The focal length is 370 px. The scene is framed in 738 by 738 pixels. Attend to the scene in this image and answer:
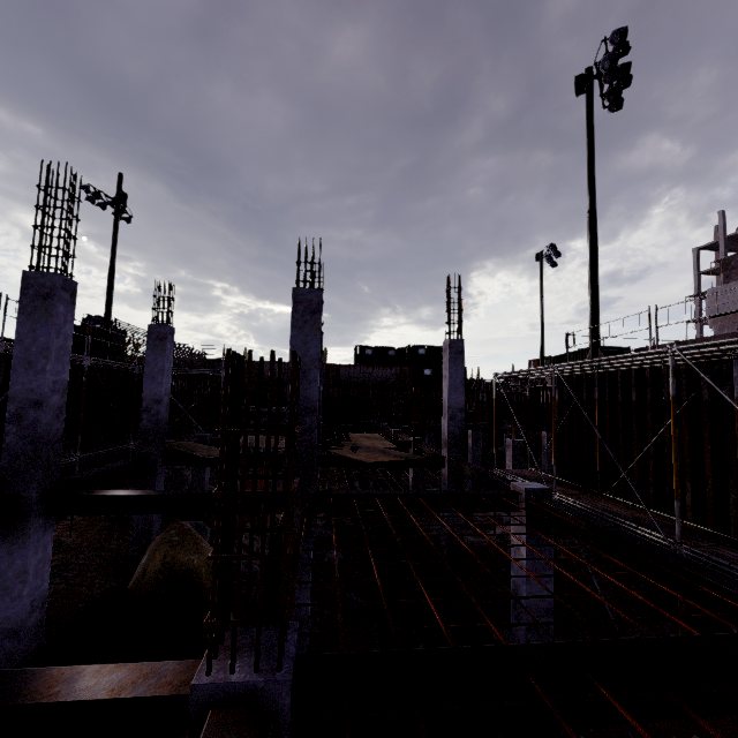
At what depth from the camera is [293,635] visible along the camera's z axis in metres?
2.73

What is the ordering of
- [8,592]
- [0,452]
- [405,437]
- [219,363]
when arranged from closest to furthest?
[8,592] < [0,452] < [405,437] < [219,363]

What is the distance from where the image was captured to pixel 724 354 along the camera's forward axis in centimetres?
812

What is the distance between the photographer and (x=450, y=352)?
512 inches

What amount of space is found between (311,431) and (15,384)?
5474 millimetres

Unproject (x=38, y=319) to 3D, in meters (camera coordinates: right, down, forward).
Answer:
(-6.19, -0.92, 6.91)

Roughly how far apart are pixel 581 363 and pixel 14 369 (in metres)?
13.6

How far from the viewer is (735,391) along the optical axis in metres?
7.76

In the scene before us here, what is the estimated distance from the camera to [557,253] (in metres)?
30.9

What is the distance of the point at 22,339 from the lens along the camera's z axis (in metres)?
6.86

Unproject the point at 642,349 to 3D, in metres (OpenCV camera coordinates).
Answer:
(8.81, -0.61, 11.88)

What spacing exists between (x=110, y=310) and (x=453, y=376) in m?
19.8

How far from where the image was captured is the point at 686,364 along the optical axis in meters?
8.99

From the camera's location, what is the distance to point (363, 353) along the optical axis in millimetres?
45156

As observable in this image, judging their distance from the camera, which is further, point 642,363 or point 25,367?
point 642,363

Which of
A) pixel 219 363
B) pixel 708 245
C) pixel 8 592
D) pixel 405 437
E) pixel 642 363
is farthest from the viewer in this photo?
pixel 708 245

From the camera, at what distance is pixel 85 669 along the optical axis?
2545 millimetres

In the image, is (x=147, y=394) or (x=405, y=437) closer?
(x=147, y=394)

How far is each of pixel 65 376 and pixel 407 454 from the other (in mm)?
9732

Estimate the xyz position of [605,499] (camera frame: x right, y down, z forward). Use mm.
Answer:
(6939, 3832, 10805)

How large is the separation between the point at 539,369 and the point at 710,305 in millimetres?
5372

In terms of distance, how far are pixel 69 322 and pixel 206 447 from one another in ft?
22.8

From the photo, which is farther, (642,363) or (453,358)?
(453,358)
